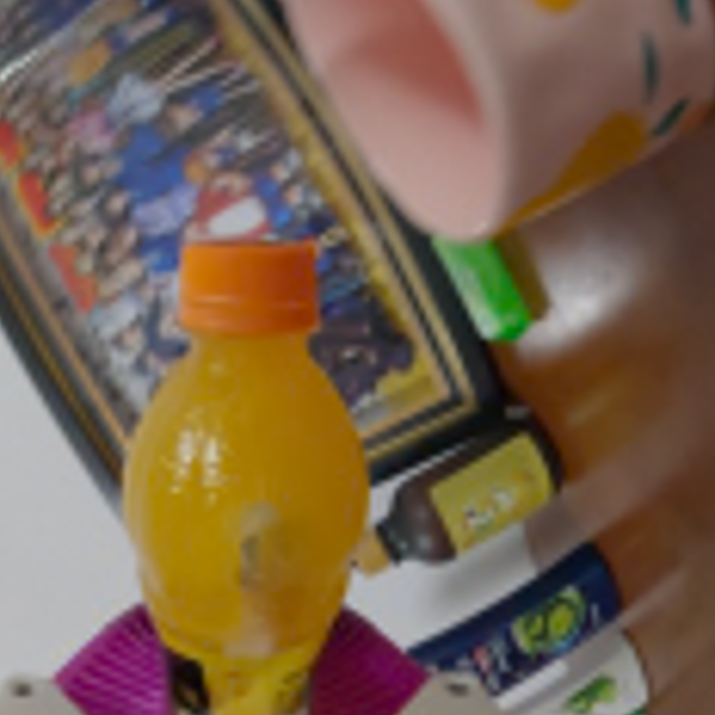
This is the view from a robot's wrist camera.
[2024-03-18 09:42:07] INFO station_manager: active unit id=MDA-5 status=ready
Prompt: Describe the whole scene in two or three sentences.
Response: A bottle of orange drink with an orange cap is held upright in the foreground by a gripper with purple ridged fingers. Behind it are a framed picture full of colourful figures, a pink cup with a painted pattern, and a brown surface holding a dark bottle with a yellow label, a bright green object and a dark blue package. The view is tilted and somewhat blurry.

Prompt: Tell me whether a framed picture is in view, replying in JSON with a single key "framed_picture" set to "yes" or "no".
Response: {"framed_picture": "yes"}

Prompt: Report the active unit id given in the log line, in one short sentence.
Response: The active unit id is MDA-5.

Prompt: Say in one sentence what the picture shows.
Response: The picture shows a gripper with purple fingers at a bottle of orange drink, with a framed colourful picture, a pink cup and several other items around it.

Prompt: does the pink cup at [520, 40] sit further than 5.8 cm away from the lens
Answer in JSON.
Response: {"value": true}

